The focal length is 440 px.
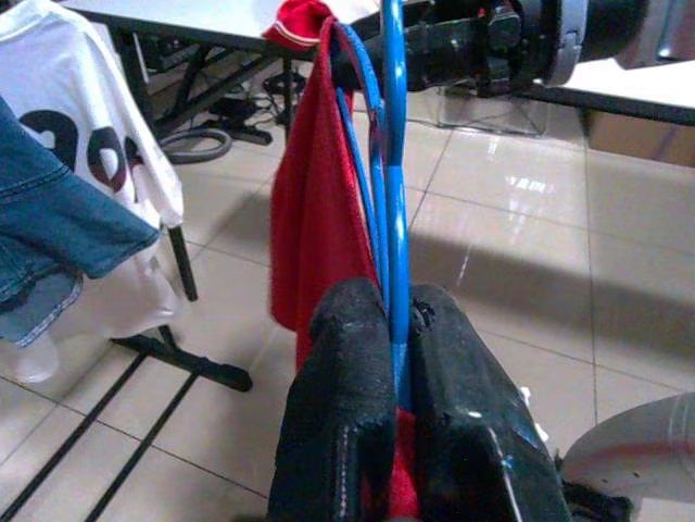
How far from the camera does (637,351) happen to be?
3.295ft

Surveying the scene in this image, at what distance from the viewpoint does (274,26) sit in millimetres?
541

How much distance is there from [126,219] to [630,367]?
1045 mm

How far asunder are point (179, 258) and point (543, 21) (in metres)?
1.001

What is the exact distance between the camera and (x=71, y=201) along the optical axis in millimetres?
461

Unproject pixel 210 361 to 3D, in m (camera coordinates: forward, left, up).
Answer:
(0.983, 0.314, -0.219)

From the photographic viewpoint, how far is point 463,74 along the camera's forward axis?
0.203 metres

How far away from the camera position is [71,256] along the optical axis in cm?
49.7

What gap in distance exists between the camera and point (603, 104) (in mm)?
505

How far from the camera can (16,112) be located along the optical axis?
48.3 centimetres

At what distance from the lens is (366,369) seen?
0.209 ft

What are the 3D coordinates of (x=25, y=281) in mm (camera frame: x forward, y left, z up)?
(493, 366, -19)

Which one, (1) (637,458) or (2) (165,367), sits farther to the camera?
(2) (165,367)

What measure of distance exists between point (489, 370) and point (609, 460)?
0.501 metres

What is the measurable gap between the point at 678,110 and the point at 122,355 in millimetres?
1093

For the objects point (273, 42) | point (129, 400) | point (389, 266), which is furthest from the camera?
point (129, 400)

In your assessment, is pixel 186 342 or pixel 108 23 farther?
pixel 186 342

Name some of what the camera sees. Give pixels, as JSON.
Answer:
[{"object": "blue hanger", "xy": [394, 163]}]
